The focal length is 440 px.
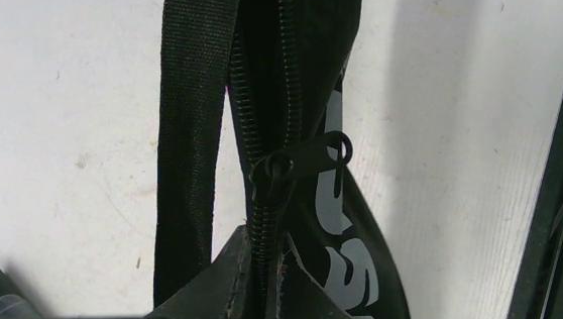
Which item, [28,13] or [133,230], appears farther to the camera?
[28,13]

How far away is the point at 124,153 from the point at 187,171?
372 millimetres

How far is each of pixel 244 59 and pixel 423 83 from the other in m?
0.279

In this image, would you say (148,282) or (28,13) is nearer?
(148,282)

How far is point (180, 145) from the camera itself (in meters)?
0.116

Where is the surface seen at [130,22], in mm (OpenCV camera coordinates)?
(-158, -143, 465)

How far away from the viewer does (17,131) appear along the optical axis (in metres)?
0.511

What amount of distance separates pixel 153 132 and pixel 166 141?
35.1 centimetres

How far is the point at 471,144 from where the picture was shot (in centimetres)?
35.5

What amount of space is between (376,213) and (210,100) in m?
0.286

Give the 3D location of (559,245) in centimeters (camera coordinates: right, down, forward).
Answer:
(21.6, 6.7, 33.3)

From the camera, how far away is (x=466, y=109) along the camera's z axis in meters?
0.358

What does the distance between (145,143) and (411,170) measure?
26.5 centimetres

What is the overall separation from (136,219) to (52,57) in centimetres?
21.2

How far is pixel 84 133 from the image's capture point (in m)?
0.479

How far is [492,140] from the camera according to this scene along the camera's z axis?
35.0cm

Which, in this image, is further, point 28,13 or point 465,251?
point 28,13

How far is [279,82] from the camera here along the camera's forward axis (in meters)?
0.129

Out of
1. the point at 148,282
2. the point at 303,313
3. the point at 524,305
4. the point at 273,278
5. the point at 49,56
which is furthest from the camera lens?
the point at 49,56

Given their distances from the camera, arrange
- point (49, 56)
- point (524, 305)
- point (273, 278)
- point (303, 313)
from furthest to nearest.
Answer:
point (49, 56) > point (524, 305) > point (273, 278) > point (303, 313)

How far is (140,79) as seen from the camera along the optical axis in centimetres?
45.8

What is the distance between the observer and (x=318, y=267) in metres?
0.153

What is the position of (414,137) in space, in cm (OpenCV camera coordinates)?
(11.2, -1.8, 36.9)
